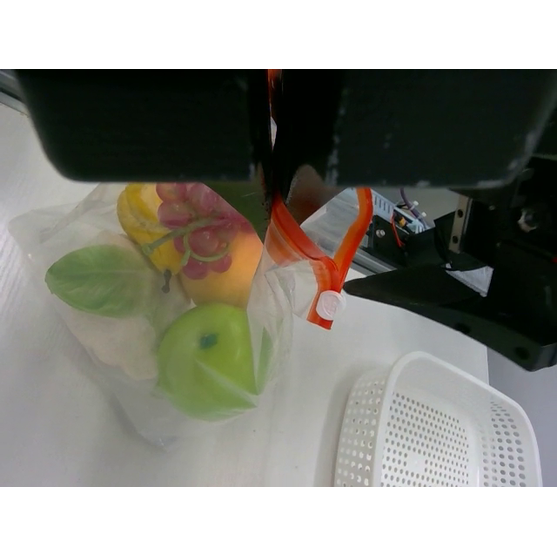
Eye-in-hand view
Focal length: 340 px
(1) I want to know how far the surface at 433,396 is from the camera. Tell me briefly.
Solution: Depth: 507 mm.
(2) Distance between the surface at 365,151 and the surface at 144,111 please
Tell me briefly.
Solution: Around 20 mm.
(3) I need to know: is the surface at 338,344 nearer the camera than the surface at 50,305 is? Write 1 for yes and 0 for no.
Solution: 0
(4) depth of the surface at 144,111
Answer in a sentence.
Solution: The depth is 29 mm.
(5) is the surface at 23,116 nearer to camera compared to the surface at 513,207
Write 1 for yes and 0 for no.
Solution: 0
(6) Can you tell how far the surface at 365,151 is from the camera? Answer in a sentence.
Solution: Its depth is about 32 mm.
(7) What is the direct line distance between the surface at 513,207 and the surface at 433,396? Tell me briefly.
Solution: Close to 396 mm.
